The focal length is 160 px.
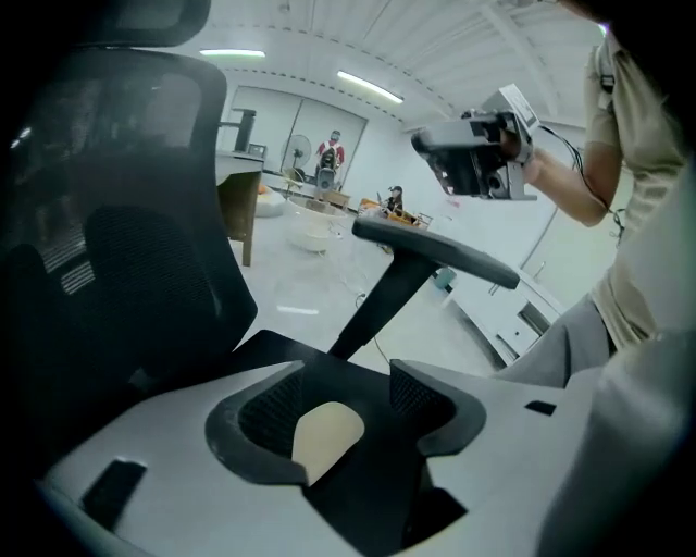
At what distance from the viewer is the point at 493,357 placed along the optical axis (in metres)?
1.142

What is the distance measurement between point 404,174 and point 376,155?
1.054 metres

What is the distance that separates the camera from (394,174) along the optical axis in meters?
3.908

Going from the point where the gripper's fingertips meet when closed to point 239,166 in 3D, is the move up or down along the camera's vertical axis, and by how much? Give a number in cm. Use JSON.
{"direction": "up", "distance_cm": 44.5}

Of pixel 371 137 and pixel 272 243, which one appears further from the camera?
pixel 371 137

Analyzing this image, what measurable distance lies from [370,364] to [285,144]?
4.870m

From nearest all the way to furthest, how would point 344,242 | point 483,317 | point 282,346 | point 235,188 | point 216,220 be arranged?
point 216,220
point 282,346
point 235,188
point 483,317
point 344,242

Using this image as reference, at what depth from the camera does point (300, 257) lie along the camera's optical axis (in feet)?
5.131

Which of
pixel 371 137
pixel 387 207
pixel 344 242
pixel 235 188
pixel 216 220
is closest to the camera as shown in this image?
pixel 216 220

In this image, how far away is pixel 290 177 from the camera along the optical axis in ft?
11.777

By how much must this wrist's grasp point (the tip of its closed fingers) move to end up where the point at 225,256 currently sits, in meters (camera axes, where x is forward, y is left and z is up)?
(0.142, 0.226, 0.095)

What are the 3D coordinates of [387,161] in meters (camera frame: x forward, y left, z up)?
(3.928, -1.096, 3.290)

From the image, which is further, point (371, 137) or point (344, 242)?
point (371, 137)

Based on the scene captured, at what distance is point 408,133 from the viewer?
11.154 feet

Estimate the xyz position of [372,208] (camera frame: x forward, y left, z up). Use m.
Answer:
(2.891, -0.450, 1.328)

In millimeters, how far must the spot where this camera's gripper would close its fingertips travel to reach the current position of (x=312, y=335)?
849

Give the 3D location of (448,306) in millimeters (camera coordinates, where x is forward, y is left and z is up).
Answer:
(1673, -1131, -301)

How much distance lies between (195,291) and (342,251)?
71.41 inches

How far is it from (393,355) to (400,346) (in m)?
0.110

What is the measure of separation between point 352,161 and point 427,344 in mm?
4662

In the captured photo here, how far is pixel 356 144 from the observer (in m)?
3.647

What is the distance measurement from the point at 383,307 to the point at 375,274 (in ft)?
5.055

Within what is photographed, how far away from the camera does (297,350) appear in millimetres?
320

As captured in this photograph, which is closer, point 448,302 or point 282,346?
point 282,346

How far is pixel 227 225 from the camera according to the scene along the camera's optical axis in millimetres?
959

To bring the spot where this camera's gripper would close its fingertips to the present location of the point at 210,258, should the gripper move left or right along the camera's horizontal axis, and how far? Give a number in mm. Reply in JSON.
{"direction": "left", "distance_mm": 235}

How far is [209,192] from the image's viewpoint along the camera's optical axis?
0.661 ft
